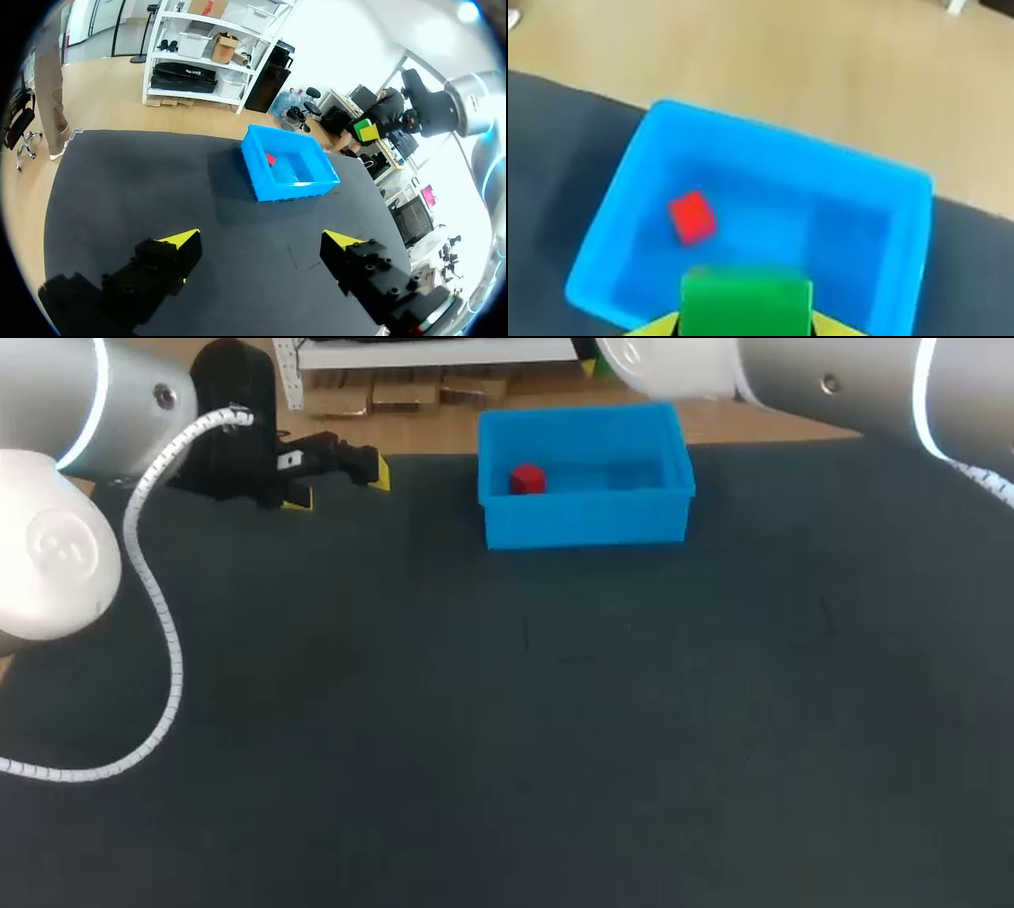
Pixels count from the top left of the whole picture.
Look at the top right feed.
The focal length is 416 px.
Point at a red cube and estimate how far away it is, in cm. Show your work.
Position in the image: (690, 217)
Opposite edges: (684, 193), (701, 240)
Span in the image = √((701 - 684)² + (240 - 193)²) = 50 px
Actual span ≈ 3.8 cm
Depth = focal length · actual span / span in the image = 416 · 3.8 / 50 = 31.6 cm
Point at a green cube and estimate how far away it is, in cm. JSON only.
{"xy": [745, 332], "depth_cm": 9.6}
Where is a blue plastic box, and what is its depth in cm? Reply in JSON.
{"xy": [608, 239], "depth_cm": 27.8}
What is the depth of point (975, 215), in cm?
35.9
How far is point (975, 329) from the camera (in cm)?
31.1
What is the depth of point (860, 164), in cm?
30.0
